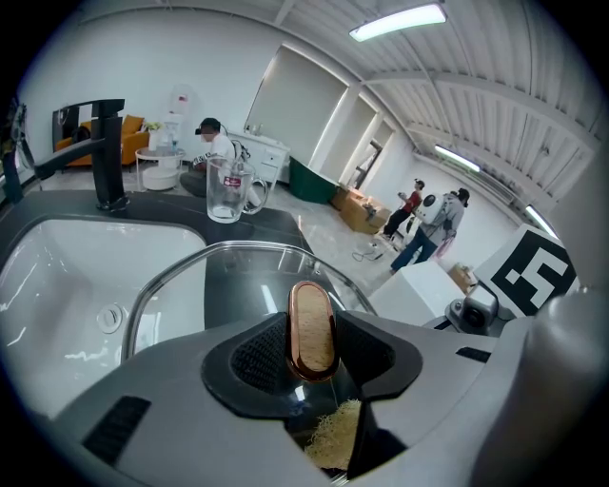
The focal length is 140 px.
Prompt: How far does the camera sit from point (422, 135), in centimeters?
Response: Maybe 270.3 cm.

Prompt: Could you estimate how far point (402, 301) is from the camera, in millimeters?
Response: It's 836 mm away.

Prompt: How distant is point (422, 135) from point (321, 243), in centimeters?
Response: 417.7 cm or so.

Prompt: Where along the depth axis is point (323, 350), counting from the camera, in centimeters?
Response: Close to 7.9 cm.

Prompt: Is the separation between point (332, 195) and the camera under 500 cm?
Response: yep

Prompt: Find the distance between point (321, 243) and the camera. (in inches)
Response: Point (321, 243) sits about 71.3 in away.

